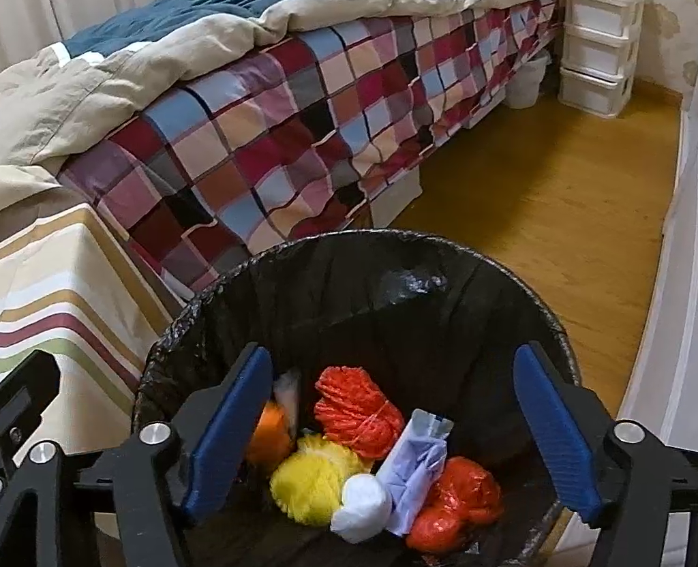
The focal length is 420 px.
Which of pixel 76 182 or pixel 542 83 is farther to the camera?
pixel 542 83

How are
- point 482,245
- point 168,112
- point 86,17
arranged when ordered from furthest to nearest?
point 86,17, point 482,245, point 168,112

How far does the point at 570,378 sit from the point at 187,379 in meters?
0.246

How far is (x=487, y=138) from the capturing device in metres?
1.332

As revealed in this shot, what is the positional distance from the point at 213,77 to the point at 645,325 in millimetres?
951

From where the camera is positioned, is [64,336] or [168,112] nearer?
[64,336]

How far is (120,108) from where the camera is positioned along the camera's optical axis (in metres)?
0.403

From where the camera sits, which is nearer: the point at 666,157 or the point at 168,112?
the point at 168,112

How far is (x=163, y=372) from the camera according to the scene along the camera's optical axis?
0.265 metres

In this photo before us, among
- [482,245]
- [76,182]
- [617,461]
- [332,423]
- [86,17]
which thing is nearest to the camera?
[617,461]

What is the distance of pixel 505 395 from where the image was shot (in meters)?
0.261

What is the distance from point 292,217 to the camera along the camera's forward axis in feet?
2.148

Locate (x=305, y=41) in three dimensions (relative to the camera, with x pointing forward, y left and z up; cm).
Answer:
(55.8, 7.4, 36.0)

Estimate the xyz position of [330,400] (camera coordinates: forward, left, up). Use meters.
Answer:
(0.301, 0.014, -0.086)

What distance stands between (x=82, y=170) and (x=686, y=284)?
867mm

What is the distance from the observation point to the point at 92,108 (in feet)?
1.247

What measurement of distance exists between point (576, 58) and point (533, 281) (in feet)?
3.255

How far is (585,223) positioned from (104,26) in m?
1.500

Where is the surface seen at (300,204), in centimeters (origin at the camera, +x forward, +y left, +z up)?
(65.9, 7.7, 12.5)

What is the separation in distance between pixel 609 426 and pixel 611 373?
0.837m

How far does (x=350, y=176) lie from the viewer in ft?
2.384

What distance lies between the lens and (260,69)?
51.9 cm

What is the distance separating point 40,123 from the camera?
0.355 metres
